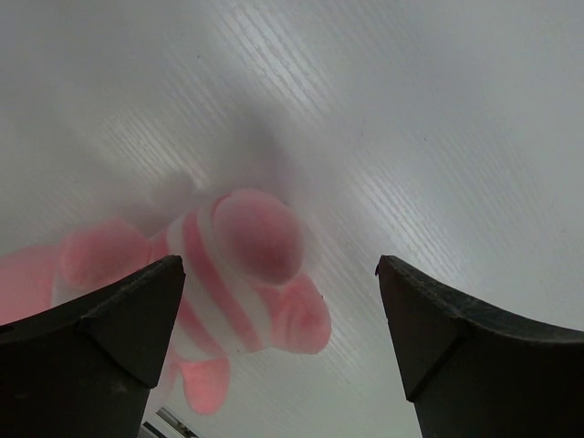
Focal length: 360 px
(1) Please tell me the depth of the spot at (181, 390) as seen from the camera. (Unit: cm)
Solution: about 25.0 centimetres
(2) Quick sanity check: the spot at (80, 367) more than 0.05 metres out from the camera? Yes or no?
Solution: yes
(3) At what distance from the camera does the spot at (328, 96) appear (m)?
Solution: about 0.201 metres
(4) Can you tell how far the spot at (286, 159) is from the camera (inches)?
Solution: about 8.2 inches
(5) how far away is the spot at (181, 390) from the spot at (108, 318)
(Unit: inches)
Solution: about 7.4 inches
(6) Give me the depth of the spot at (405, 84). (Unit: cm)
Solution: about 20.2 centimetres
